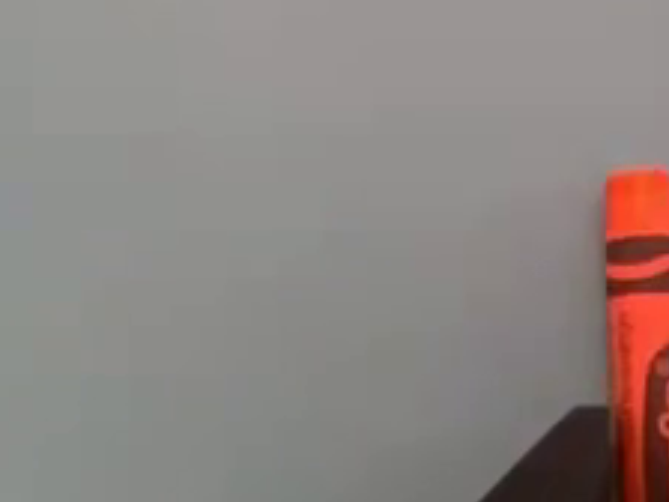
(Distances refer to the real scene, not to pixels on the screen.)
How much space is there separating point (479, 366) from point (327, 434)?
0.019 metres

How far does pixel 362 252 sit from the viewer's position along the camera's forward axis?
11.4 cm

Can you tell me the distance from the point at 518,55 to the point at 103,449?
66 millimetres

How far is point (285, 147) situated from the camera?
118 millimetres

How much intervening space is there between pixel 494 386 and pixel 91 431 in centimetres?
4.6

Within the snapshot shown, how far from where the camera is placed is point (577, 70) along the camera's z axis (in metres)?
0.112

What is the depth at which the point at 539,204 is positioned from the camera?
0.111 metres

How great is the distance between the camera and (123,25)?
0.411 feet

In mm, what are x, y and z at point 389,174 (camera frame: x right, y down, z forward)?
(7, -9, 115)

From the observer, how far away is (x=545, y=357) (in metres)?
0.107

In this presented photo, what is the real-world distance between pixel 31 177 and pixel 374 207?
40mm

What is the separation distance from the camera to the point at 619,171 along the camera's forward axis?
10.9 centimetres

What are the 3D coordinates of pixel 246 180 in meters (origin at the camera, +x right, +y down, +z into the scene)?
(-0.009, -0.008, 0.119)

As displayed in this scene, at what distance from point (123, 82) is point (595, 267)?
6.0cm

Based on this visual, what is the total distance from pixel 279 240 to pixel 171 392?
0.021 metres

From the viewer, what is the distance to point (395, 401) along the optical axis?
11.1 centimetres

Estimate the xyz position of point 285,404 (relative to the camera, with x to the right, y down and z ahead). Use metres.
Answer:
(-0.005, 0.017, 0.114)

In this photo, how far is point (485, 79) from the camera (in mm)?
114
